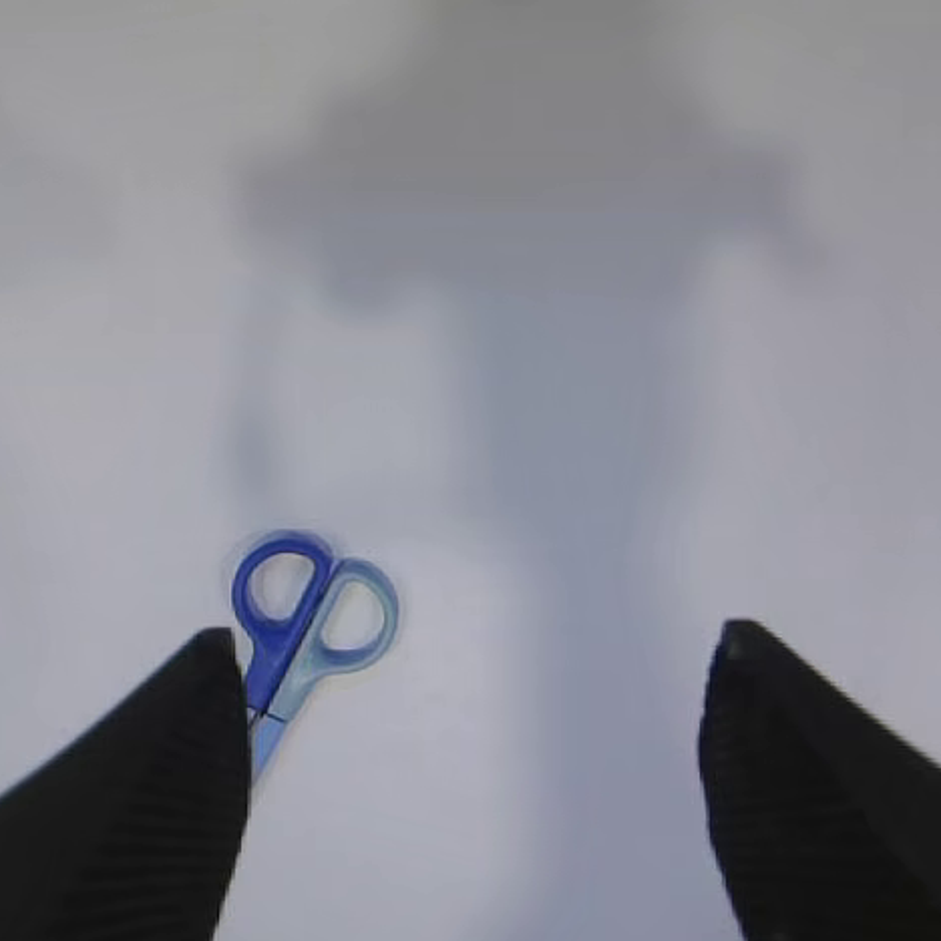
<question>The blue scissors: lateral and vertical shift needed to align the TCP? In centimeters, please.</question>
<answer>5.3 cm to the left, 11.9 cm down</answer>
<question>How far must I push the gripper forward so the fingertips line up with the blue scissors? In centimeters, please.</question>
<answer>about 16.0 cm</answer>
